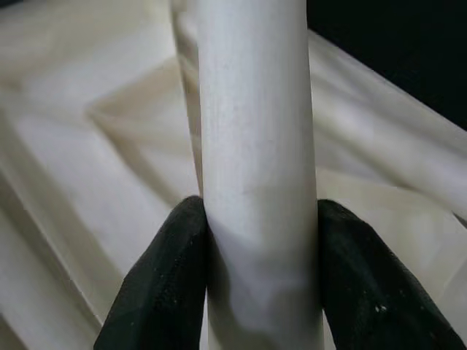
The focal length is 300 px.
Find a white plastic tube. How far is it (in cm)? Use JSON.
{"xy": [258, 162], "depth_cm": 7.3}
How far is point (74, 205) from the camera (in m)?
0.199
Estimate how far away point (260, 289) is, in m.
0.073
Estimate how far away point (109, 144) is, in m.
0.222
